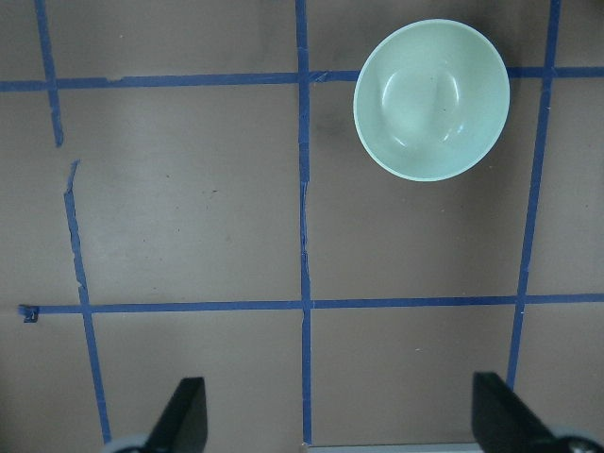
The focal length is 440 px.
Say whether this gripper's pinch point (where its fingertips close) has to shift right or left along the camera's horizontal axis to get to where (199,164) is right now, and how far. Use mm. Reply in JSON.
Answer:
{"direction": "left", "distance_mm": 119}

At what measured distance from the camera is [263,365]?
51.2 cm

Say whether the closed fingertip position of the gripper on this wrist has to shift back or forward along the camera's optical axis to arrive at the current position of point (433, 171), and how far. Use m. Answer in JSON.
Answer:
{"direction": "forward", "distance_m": 0.247}

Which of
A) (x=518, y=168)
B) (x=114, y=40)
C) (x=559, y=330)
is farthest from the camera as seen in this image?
(x=559, y=330)

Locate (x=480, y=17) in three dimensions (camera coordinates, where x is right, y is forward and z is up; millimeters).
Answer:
(168, 415, 198)

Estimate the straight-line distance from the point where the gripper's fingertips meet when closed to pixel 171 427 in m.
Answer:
0.066

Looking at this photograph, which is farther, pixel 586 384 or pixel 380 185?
pixel 586 384

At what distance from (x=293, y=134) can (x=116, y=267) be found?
240 mm

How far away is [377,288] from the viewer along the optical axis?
1.596 ft

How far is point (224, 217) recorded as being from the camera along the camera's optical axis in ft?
1.525

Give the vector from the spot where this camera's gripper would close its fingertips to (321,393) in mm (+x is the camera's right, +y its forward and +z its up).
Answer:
(9, 361, -140)

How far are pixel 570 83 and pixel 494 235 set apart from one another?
6.55 inches

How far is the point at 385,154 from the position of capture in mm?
414

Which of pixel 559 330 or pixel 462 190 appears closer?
pixel 462 190

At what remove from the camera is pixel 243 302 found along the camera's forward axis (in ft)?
1.609

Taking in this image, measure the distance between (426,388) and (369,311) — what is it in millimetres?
122

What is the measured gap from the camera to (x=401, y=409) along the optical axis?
0.527 metres

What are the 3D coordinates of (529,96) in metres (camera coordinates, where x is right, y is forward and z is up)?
(0.223, 0.433, 0.128)

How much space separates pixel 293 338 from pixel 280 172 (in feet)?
0.627

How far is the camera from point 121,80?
0.428 meters

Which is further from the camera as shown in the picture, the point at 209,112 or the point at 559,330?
the point at 559,330

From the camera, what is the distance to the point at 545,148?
17.57 inches

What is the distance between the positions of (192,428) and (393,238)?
0.369 m

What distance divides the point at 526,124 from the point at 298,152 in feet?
0.755

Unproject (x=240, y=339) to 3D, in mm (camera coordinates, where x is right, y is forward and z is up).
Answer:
(-73, 503, -129)

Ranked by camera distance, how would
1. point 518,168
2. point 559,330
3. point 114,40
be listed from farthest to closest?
point 559,330 → point 518,168 → point 114,40

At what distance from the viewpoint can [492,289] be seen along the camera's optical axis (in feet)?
1.597
